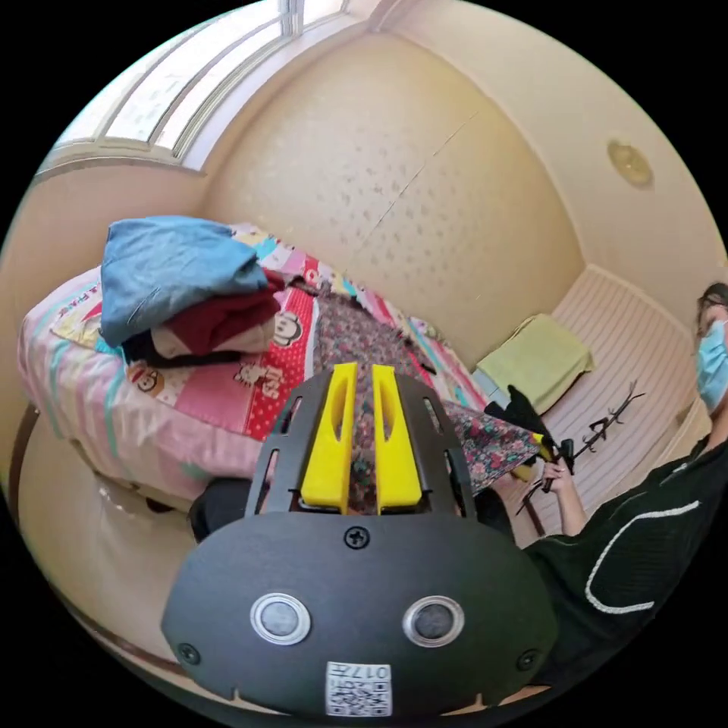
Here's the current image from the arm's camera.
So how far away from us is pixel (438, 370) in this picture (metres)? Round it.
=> about 1.5 m
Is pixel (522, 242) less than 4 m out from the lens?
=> yes
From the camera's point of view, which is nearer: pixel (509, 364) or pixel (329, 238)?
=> pixel (329, 238)
